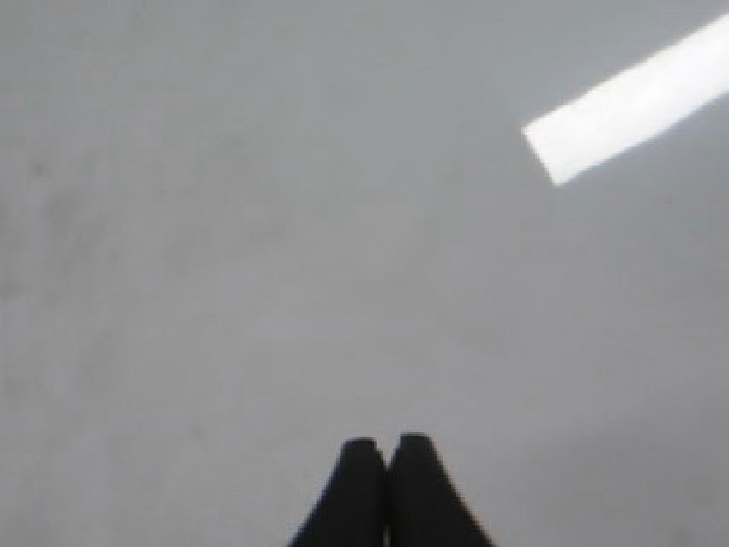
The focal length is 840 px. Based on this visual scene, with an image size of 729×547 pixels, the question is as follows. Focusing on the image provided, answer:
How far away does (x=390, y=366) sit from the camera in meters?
0.254

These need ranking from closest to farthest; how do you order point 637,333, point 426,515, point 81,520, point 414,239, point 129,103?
1. point 426,515
2. point 637,333
3. point 414,239
4. point 81,520
5. point 129,103

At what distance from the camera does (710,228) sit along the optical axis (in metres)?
0.214

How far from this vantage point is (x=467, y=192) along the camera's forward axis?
9.97 inches

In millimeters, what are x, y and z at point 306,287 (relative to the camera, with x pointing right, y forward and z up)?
(-19, 277, -5)

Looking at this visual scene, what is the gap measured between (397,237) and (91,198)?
14.4 centimetres

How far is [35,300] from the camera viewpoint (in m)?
0.345

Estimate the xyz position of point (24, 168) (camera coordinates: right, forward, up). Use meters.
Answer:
(-0.145, 0.366, 0.045)

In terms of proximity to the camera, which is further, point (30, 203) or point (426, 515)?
point (30, 203)

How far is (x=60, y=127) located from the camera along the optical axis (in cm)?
36.0

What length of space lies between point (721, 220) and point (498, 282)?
0.062 m

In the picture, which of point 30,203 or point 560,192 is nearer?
point 560,192

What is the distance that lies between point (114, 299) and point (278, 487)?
0.347ft

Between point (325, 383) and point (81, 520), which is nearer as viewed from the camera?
point (325, 383)

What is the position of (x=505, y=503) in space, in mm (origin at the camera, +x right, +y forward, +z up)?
(38, 226, -62)

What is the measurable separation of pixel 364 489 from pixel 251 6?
0.258m

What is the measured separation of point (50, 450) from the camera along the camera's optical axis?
0.321 m

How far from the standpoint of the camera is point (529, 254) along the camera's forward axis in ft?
0.781

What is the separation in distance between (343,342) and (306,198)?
53mm

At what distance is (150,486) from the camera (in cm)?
29.2

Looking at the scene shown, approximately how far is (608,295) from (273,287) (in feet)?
0.372

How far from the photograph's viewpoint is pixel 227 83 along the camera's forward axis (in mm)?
316

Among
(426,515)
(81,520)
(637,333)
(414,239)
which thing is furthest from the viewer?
(81,520)
